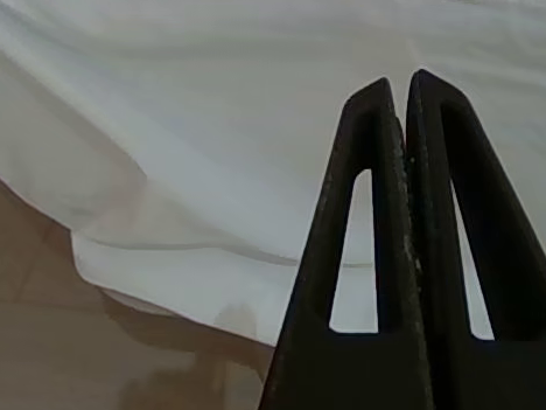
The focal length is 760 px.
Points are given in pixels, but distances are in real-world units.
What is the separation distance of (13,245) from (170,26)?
2.124ft

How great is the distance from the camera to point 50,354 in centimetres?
86.5

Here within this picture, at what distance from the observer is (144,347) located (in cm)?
85.2

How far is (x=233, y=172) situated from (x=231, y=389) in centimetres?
42.8

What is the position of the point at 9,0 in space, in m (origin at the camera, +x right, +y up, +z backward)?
(-0.133, 0.104, -0.390)

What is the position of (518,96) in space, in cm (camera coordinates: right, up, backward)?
(11.6, 5.1, -35.0)

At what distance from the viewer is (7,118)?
477 mm

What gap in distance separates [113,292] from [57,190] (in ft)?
0.250

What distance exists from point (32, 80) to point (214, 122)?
0.334 feet

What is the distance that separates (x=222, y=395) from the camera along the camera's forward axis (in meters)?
0.808

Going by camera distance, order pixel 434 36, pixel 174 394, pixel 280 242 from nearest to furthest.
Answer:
pixel 434 36
pixel 280 242
pixel 174 394

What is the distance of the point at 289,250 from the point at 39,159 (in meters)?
0.172

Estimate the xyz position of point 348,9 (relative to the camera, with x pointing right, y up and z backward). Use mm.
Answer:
(35, 90, -344)

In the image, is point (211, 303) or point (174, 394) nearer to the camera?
point (211, 303)

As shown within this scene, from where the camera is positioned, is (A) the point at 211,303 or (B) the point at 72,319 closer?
(A) the point at 211,303

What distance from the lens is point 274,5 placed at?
1.164 ft

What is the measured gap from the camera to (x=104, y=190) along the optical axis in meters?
0.481

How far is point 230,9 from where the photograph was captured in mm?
363

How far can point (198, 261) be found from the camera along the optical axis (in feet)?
1.611

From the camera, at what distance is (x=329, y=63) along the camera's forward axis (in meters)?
0.366

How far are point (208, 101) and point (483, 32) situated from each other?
0.149 meters

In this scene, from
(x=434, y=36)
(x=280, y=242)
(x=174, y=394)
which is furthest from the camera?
(x=174, y=394)
